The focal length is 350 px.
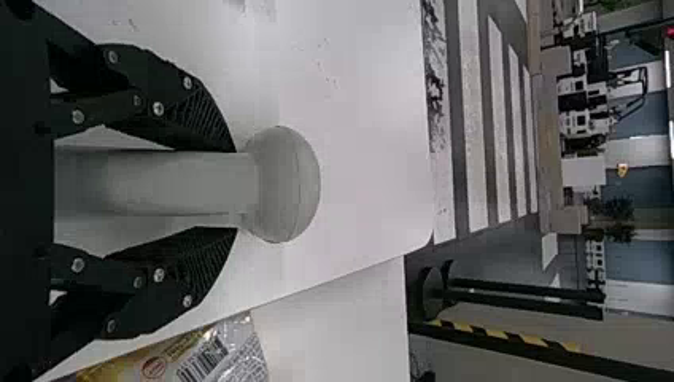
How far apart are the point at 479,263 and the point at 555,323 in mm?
1000

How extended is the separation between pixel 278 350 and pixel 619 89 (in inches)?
573.59

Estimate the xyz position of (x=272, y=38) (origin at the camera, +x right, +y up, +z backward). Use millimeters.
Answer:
(-54, 116, -266)

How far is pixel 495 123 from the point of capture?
3.659m

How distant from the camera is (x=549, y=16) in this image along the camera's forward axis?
21.763ft

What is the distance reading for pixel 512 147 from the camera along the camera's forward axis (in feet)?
14.068

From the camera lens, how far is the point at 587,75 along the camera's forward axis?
7900 mm

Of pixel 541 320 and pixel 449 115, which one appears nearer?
pixel 541 320

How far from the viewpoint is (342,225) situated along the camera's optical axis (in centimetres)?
32.5

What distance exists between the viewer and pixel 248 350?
0.236 m

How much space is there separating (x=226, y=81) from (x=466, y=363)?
7.395 ft

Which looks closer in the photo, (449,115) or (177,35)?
(177,35)

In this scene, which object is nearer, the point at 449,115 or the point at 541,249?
the point at 449,115

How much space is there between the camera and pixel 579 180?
728.2 centimetres

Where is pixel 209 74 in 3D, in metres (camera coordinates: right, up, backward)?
(-0.086, 0.075, -0.222)

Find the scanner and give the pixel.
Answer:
[283, 187]

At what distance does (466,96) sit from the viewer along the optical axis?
297.5 centimetres

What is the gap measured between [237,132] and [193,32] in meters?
0.067
